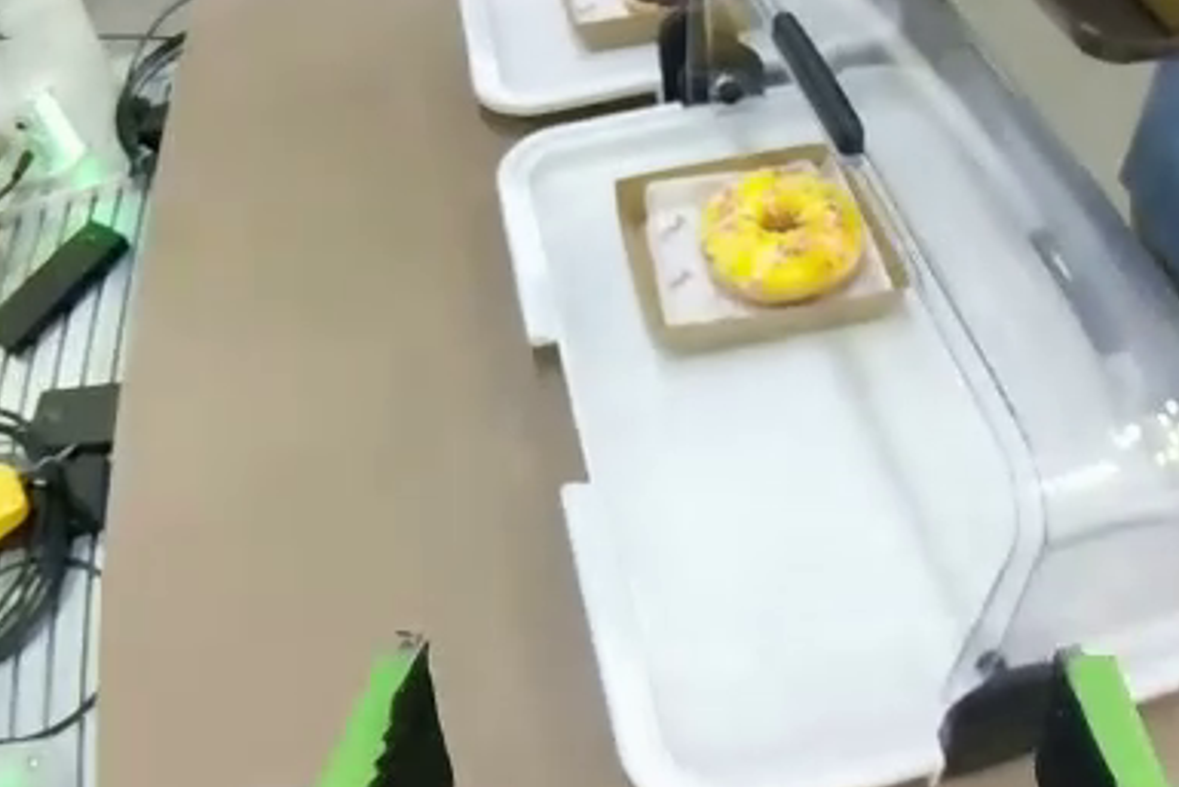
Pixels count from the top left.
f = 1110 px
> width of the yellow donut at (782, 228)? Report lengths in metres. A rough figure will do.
Somewhere near 0.09 metres.
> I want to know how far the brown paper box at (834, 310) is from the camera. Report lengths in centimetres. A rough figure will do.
Depth: 61 centimetres.
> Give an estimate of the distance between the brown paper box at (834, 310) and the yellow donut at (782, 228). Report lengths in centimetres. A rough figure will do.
It's about 6 centimetres.
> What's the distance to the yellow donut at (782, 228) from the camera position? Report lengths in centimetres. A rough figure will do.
64 centimetres from the camera.
